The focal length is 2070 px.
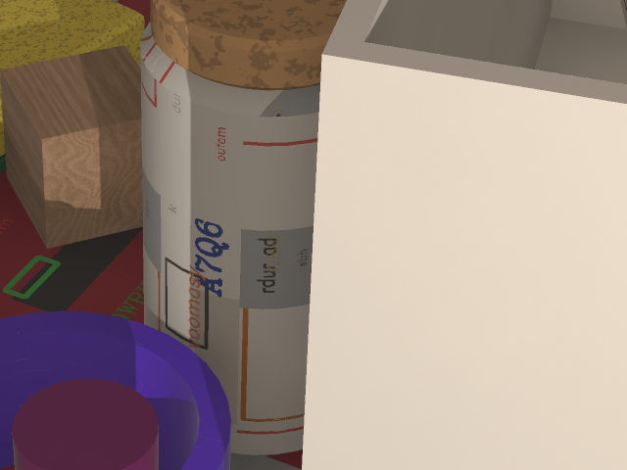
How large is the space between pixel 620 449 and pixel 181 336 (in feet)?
0.651

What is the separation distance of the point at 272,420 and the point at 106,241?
123 millimetres

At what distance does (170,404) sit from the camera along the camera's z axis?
22.73 inches

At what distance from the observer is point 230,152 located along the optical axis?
540 mm

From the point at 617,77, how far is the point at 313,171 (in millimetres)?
264

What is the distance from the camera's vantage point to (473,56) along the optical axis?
22.30 inches

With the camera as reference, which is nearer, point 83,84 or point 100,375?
point 100,375

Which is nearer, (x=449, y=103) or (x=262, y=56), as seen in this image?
(x=449, y=103)

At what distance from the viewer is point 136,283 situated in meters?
0.674

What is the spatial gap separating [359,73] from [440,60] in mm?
15

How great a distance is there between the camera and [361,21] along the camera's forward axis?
1.267ft

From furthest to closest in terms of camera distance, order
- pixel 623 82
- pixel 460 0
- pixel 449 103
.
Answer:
1. pixel 623 82
2. pixel 460 0
3. pixel 449 103

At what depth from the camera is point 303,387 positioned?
0.590 meters

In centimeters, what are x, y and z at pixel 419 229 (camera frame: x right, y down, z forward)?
(2.0, -0.1, 39.4)

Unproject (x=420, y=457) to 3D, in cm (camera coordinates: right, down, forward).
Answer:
(2.2, 4.6, 42.8)

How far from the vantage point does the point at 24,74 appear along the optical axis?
2.264 ft

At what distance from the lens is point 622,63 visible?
78.8 cm

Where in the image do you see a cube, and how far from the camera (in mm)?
(75, 144), 667 mm
